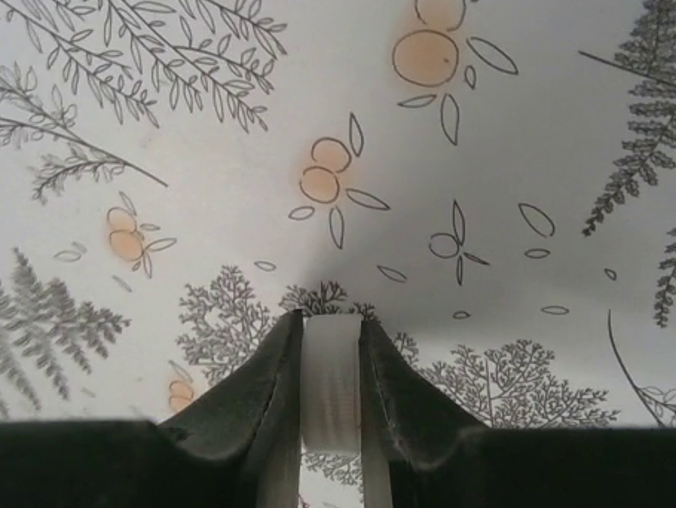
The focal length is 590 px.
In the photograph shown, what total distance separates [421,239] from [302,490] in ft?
0.346

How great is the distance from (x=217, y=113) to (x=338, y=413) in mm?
76

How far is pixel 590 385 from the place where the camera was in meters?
0.141

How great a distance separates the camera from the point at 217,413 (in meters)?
0.084

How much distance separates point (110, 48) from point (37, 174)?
46mm

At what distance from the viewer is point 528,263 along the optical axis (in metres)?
0.130

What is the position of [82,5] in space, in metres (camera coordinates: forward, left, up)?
(0.128, 0.057, 0.055)

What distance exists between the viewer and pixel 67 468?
33 millimetres

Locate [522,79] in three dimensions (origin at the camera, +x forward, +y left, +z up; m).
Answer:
(0.111, -0.035, 0.033)

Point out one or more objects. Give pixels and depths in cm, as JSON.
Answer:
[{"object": "small white cap", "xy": [332, 397], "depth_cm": 14.1}]

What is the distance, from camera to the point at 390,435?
7.5 centimetres

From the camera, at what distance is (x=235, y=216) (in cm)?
14.5

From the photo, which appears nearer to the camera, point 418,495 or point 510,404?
point 418,495

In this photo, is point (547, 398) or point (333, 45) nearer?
point (333, 45)

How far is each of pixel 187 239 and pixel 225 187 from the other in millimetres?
21

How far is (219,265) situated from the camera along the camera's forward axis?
155mm

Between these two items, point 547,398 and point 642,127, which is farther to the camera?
point 547,398

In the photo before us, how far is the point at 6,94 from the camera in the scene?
14.6 centimetres
